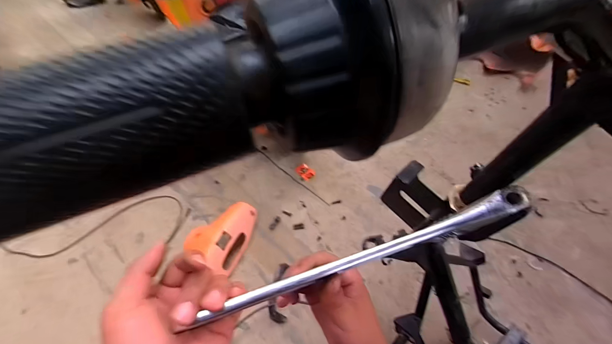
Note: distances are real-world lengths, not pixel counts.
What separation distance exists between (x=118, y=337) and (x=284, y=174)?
0.879m

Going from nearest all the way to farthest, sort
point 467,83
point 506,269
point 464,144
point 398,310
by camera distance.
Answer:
point 398,310
point 506,269
point 464,144
point 467,83

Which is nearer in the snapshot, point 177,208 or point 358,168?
point 177,208

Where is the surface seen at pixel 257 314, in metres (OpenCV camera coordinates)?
(-0.128, 0.379, 0.734)

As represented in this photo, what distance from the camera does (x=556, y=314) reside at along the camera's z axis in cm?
78.2

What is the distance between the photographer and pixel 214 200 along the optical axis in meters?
0.985

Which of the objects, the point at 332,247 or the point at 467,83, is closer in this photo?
the point at 332,247

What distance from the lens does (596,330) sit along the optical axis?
754 millimetres

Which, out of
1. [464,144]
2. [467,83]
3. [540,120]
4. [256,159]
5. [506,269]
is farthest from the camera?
[467,83]

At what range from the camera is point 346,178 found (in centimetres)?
107.2

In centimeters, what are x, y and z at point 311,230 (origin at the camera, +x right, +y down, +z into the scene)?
(1.9, 19.4, 91.9)

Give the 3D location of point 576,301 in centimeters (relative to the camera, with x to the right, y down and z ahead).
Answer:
(77.5, 37.3, 79.1)

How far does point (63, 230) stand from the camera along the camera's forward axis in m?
0.909

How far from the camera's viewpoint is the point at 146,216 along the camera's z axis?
3.070 feet

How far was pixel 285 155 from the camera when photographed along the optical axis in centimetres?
113.8

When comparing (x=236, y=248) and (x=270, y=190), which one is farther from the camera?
(x=270, y=190)

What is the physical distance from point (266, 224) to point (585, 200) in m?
1.423

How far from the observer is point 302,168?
1081 mm

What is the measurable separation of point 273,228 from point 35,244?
0.759 metres

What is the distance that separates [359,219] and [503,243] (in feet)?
1.579

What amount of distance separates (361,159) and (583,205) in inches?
40.15

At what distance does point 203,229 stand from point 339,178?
0.516 m

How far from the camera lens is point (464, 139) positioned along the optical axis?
1.228 meters
